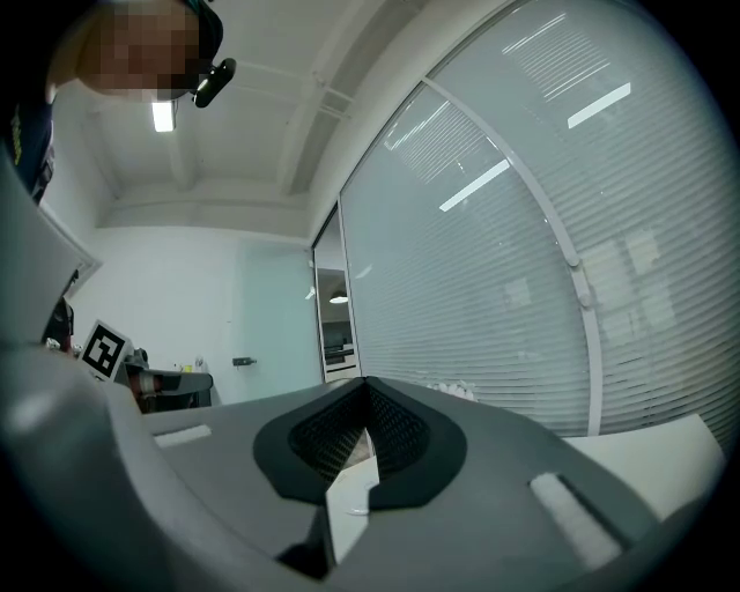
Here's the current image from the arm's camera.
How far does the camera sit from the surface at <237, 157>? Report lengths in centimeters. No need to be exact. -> About 162 cm.
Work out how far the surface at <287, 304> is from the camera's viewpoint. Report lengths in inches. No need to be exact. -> About 69 in.
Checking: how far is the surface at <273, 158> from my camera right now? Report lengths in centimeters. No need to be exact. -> About 183 cm.
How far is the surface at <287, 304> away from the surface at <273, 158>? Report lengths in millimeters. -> About 1986 mm.
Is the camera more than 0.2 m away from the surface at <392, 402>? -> Nope.
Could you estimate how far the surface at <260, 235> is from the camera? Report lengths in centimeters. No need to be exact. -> About 179 cm.
